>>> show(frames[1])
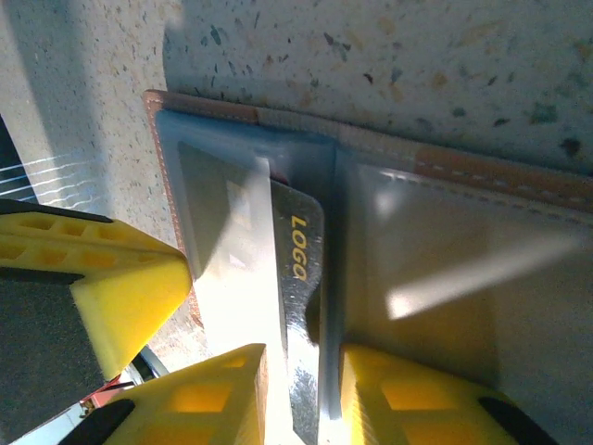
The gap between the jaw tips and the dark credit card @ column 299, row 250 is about 3 centimetres.
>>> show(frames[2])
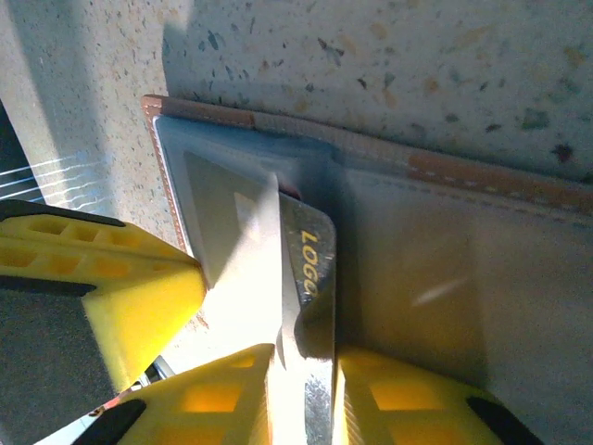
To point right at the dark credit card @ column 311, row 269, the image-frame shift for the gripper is up.
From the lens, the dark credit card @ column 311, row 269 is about 8 centimetres away.
